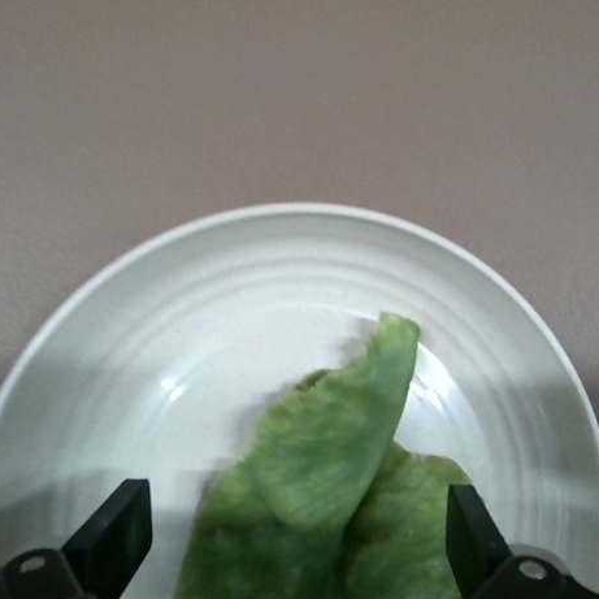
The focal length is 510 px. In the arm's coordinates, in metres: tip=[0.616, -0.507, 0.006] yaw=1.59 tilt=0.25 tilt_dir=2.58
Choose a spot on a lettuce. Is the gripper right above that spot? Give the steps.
Lettuce: pixel (333, 520)
Spot straight below the gripper: (299, 507)
Gap right in the image ≈ 0.010 m
Gap up in the image ≈ -0.002 m
Image right, in the arm's axes = (cos(yaw), sin(yaw)) = (cos(1.59), sin(1.59)) = (-0.019, 1.000)
Image up, in the arm's axes = (-sin(yaw), cos(yaw)) = (-1.000, -0.019)
Move = gap right × image right + gap up × image up = 0.010 × (-0.019, 1.000) + (-0.002) × (-1.000, -0.019) = (0.002, 0.010) m
Goal = tip + move = (0.616, -0.507) + (0.002, 0.010) = (0.618, -0.497) m
Length of the move = √(0.002² + 0.010²) = 0.010 m
Lined up (within 0.02 m)? 0.010 < 0.02, so yes
